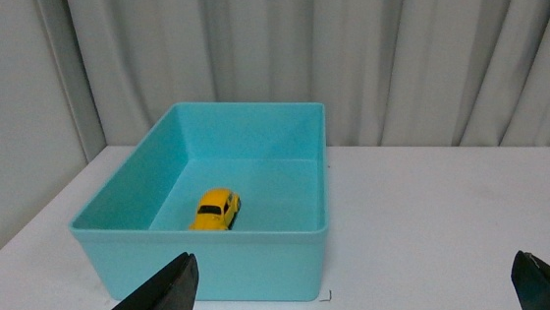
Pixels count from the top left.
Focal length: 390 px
Q: lateral offset of the yellow beetle toy seen at (217, 210) from the end effector's fingertips.
=> 12.3 cm to the left
How far in front of the end effector tip, along its axis, is the yellow beetle toy seen at (217, 210)?
=> 30.6 cm
